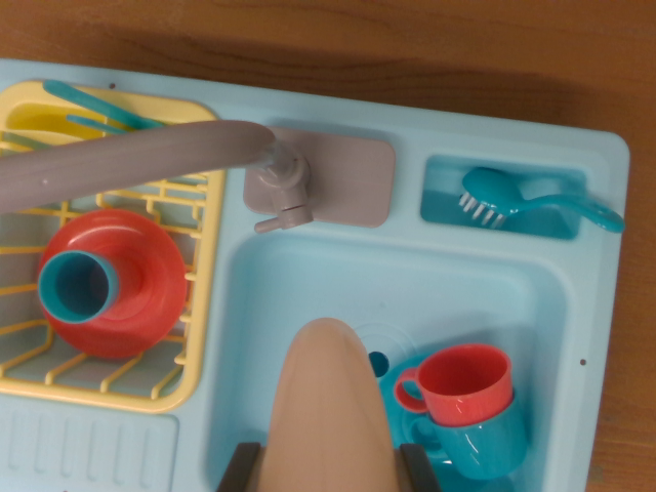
### How far back from the lens is the teal cup near (x=487, y=443)? No need to be exact.
38 cm

### Now determine: the red bowl or the grey faucet, which is farther from the camera?
the red bowl

### Which is closer to where the photo was taken from, the yellow dish rack or the light blue sink basin?
the yellow dish rack

### Please, the length of the red cup near (x=466, y=381)? No need to be exact.
8 cm

